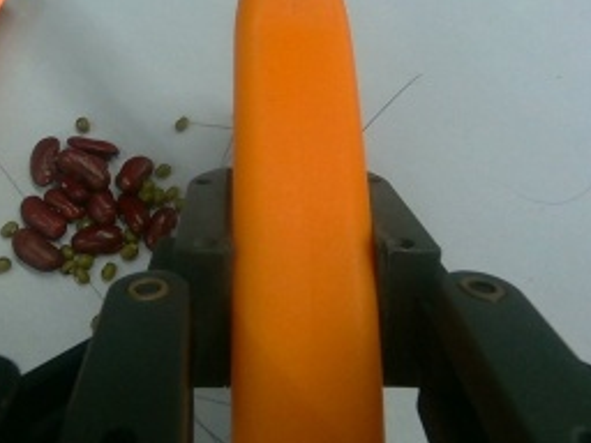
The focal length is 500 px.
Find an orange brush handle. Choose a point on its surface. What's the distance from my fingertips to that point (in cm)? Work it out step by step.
Where the fingertips would meet: at (279, 211), depth ≈ 11.2 cm
Orange brush handle: at (305, 374), depth ≈ 7.2 cm
Forward = object depth - fingertip depth = 7.2 - 11.2 = -4.0 cm
Right of the fingertips ≈ 0.1 cm
Down from the fingertips ≈ 2.1 cm
Straight-line distance = √(forward² + right² + down²) = √((-4.0)² + 0.1² + 2.1²) = 4.5 cm
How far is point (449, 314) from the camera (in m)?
0.07
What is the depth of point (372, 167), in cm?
18.2
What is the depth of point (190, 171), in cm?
17.1
